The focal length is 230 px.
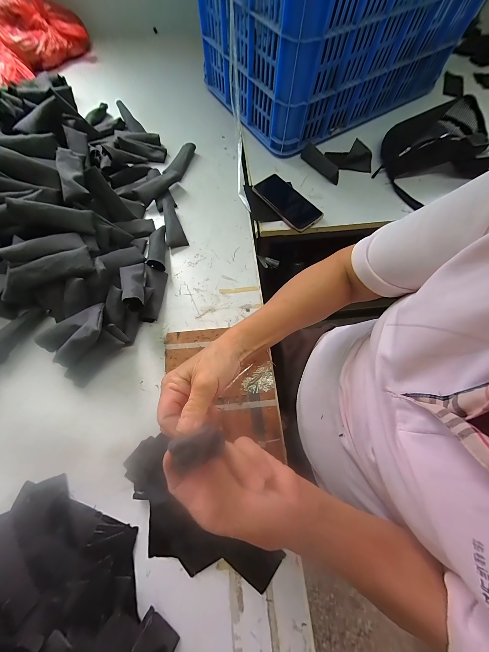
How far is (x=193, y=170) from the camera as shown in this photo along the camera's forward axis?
56.2cm

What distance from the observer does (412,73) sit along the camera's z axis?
1.870ft

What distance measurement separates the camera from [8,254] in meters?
0.334

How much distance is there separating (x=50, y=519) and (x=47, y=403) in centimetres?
16.4

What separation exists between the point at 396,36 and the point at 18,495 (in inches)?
40.25

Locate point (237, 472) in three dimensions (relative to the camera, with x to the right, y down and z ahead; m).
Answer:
(-0.005, 0.116, 0.181)

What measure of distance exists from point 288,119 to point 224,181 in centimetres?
18.7

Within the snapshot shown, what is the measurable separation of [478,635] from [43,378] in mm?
583

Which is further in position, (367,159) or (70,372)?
(367,159)

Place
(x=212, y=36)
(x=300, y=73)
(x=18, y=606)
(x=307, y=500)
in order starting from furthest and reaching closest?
(x=212, y=36)
(x=300, y=73)
(x=18, y=606)
(x=307, y=500)

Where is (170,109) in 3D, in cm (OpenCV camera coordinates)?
(-34.8, -102.4, 107.9)

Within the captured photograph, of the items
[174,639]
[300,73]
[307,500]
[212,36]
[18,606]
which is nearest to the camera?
[307,500]

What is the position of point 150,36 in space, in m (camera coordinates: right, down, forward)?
(-0.345, -1.062, 0.840)

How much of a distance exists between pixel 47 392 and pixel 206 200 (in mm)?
497

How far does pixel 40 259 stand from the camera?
0.350 m

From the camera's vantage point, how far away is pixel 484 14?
1.982ft

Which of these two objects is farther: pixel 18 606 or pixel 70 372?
pixel 70 372

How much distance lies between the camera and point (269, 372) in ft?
1.249

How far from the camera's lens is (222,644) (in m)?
0.284

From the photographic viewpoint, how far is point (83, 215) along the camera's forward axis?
1.271 feet

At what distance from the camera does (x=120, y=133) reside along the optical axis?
0.553 meters

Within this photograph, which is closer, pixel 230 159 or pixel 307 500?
pixel 307 500

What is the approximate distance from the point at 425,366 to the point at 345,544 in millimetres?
168
